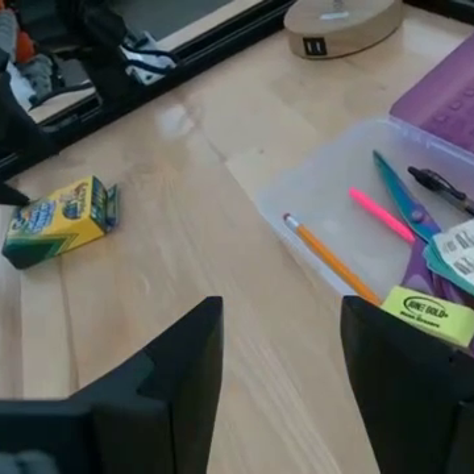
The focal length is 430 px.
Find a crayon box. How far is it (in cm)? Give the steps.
Location: (61, 219)
Opposite edges: (2, 247), (117, 197)
Size in the image = sqrt((117 - 2)^2 + (247 - 197)^2) = 125 px
Real size: about 12.0 cm
Distance = focal length * real size / size in the image = 430 * 12.0 / 125 = 41.3 cm
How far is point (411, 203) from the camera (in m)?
0.304
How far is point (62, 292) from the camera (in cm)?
38.6
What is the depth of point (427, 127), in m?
0.361
